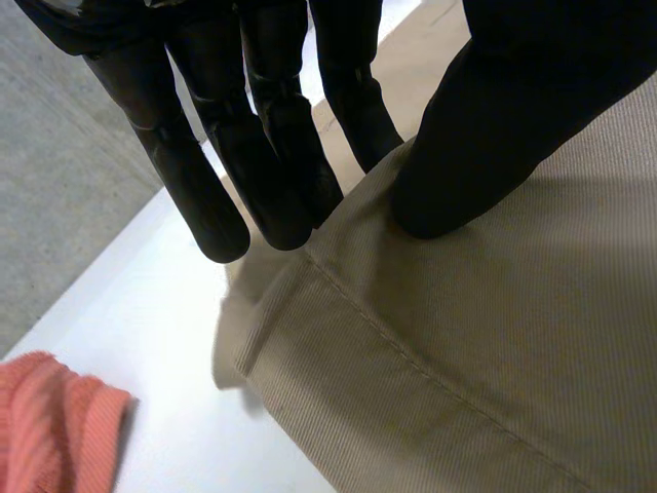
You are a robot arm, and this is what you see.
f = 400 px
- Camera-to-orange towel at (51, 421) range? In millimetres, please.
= 188
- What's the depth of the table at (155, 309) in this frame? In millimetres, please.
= 282
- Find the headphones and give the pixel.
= no headphones visible
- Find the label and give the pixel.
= no label in this image
